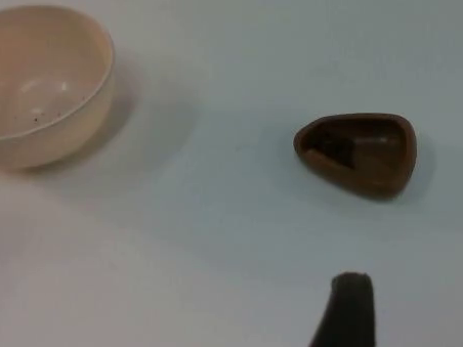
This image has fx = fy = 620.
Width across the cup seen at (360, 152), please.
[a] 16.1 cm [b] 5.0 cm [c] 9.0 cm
c
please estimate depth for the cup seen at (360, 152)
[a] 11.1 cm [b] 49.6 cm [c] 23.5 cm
b
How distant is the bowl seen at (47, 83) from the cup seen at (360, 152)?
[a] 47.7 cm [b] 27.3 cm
b
